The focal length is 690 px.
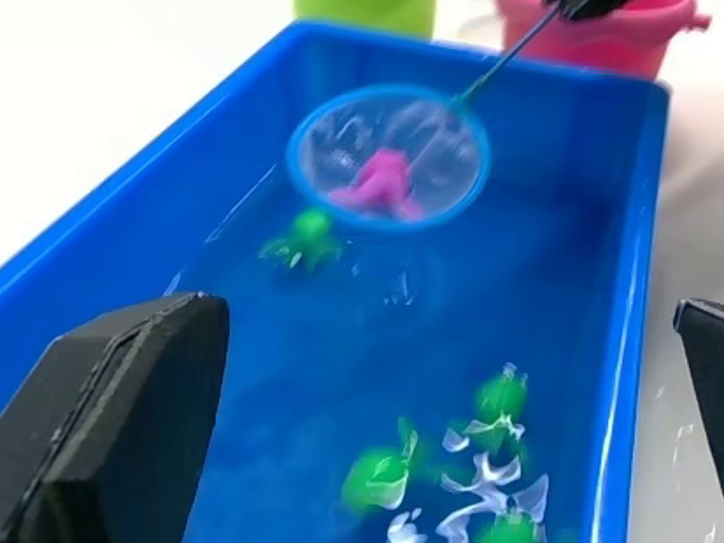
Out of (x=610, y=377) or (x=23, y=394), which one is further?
(x=610, y=377)

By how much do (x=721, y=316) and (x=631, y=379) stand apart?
10.7 cm

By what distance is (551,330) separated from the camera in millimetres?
279

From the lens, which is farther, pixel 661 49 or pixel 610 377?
pixel 661 49

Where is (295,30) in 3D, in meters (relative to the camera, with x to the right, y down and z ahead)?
(-0.034, -0.123, 0.357)

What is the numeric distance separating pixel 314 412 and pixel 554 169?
17.8cm

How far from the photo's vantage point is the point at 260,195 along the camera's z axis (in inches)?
13.51

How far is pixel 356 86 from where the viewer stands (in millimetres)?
364

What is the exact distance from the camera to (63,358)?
71 mm

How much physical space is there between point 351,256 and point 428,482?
0.124 m

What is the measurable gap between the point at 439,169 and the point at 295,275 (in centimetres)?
10.0

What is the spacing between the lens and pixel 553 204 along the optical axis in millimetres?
350

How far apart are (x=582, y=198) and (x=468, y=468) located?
17.4 centimetres

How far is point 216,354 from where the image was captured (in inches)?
3.70

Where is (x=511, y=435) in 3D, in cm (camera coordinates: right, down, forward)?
(5.2, 5.8, 23.8)

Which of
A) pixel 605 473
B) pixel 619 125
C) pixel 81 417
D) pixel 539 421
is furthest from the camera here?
pixel 619 125

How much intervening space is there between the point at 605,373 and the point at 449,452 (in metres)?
0.071

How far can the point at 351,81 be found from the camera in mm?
363

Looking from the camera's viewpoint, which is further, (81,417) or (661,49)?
(661,49)

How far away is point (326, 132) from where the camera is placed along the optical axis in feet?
0.803

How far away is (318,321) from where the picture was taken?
0.955 ft

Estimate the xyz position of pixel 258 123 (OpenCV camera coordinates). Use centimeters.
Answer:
(-4.9, -7.0, 33.5)

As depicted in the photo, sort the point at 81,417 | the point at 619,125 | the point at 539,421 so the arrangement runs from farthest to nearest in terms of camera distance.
1. the point at 619,125
2. the point at 539,421
3. the point at 81,417
